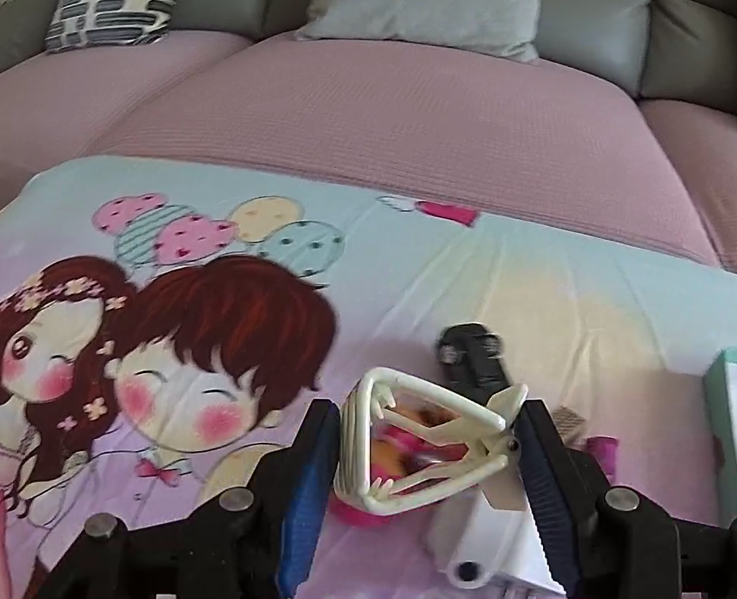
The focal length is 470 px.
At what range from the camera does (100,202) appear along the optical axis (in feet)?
1.215

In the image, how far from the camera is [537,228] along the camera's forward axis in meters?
0.363

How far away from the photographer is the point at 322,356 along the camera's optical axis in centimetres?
26.8

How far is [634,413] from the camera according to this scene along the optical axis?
0.241 meters

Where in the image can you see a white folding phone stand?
(418, 440)

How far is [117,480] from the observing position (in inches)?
8.43

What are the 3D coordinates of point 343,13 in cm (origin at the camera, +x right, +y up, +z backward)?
(-5.4, 47.0, -66.7)

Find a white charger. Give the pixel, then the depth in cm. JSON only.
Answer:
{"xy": [494, 546], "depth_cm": 16.4}

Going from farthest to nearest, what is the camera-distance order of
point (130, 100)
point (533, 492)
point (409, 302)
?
1. point (130, 100)
2. point (409, 302)
3. point (533, 492)

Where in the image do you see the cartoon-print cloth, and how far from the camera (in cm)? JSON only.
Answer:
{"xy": [47, 379], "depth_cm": 24.6}

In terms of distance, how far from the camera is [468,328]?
0.249 metres

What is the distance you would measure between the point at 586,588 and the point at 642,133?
0.677 meters

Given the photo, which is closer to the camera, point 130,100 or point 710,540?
point 710,540

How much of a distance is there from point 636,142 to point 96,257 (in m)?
0.623

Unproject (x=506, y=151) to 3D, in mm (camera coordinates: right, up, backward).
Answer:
(144, 157, -460)

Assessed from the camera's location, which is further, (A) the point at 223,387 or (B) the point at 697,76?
(B) the point at 697,76

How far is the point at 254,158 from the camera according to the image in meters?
0.448

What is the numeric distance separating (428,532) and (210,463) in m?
0.117

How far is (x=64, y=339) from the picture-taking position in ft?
0.869
